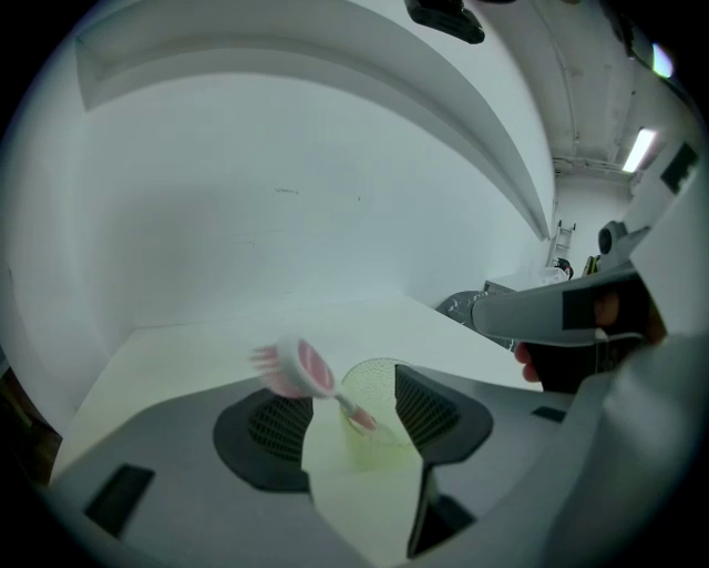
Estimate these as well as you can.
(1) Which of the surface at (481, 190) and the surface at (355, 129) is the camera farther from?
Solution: the surface at (481, 190)
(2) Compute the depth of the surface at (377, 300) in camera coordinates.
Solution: 19.9 inches
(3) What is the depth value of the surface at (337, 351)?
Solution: 11.6 inches
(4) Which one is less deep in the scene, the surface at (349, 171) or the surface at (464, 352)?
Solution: the surface at (464, 352)
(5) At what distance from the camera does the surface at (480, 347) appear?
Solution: 12.3 inches
